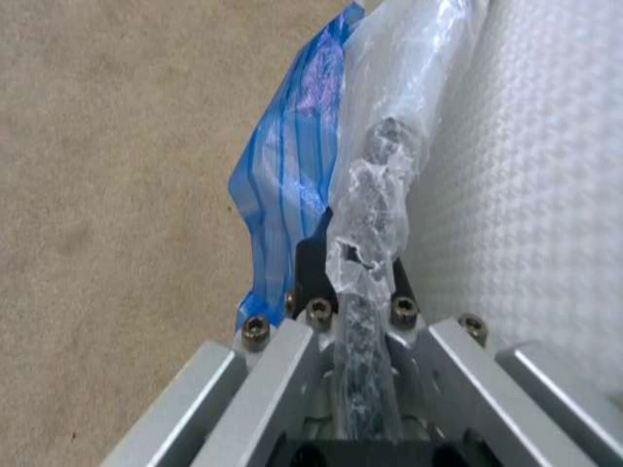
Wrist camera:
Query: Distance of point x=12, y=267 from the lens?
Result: It's roughly 42.2 centimetres from the lens.
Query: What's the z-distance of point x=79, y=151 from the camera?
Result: 50.6 centimetres, roughly.
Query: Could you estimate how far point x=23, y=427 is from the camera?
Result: About 36.5 centimetres.
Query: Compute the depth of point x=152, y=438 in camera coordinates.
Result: About 6.3 centimetres from the camera.
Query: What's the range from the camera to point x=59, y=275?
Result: 43.2 centimetres, roughly.
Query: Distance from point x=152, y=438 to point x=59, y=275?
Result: About 48.8 centimetres apart.
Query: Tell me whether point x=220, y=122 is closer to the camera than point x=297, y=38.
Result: yes
